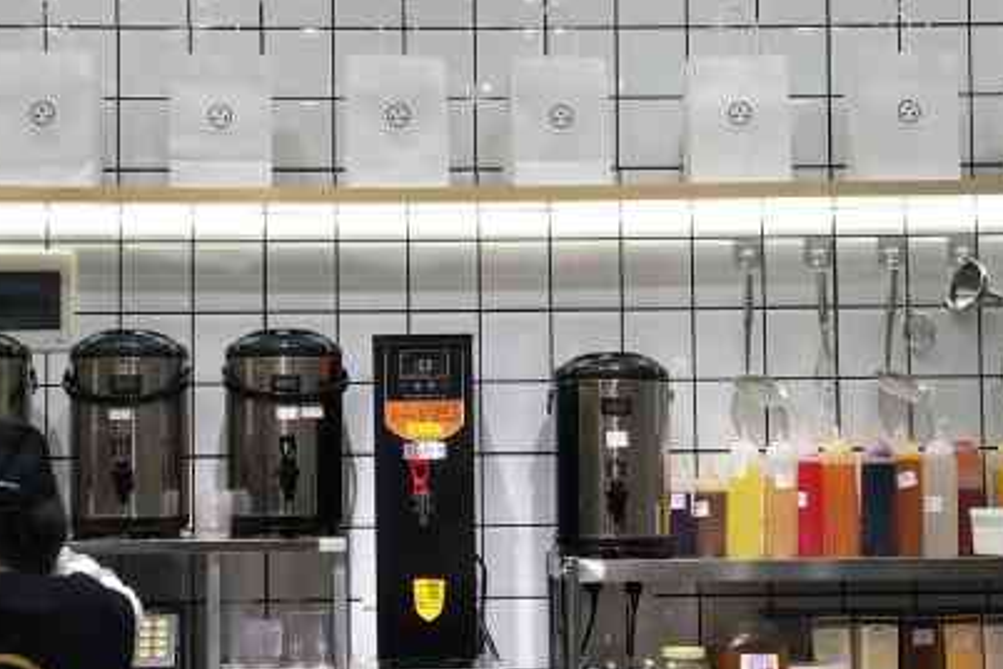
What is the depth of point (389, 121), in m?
3.570
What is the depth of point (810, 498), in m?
3.452
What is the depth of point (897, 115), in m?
3.609
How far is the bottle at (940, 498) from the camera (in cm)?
354.6
